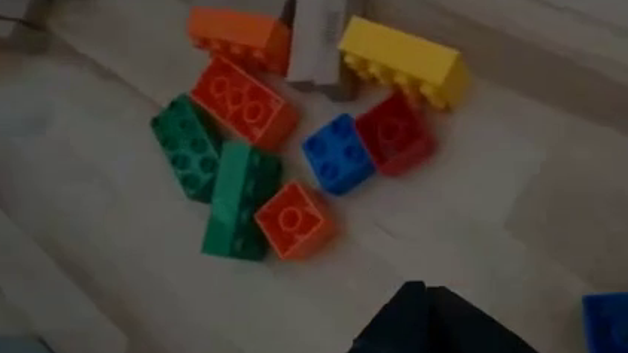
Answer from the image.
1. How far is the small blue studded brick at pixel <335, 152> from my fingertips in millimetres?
The small blue studded brick at pixel <335, 152> lies roughly 166mm from the fingertips.
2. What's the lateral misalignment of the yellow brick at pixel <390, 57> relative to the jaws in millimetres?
The arm's lateral step to align the jaws with the yellow brick at pixel <390, 57> is 8mm to the left.
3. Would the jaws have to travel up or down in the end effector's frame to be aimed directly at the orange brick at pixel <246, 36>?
To aim directly at the orange brick at pixel <246, 36>, the end effector must shift, in its own frame, up.
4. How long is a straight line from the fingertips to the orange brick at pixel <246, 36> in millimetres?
The orange brick at pixel <246, 36> lies roughly 231mm from the fingertips.
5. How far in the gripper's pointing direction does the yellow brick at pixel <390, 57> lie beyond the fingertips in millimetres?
Along where the gripper points, the separation between its tips and the yellow brick at pixel <390, 57> is 164mm.
